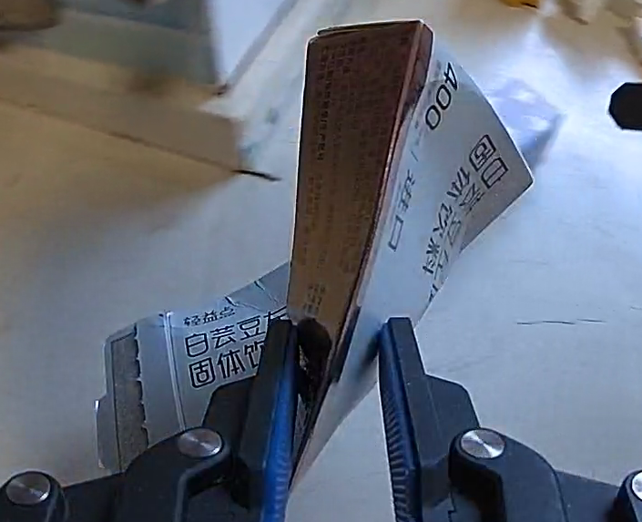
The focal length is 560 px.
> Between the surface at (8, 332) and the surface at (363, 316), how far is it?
0.21 m
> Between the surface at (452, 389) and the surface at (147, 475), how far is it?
0.05 m
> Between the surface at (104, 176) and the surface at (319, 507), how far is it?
0.20 m
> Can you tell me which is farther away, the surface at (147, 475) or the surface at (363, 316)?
The surface at (363, 316)
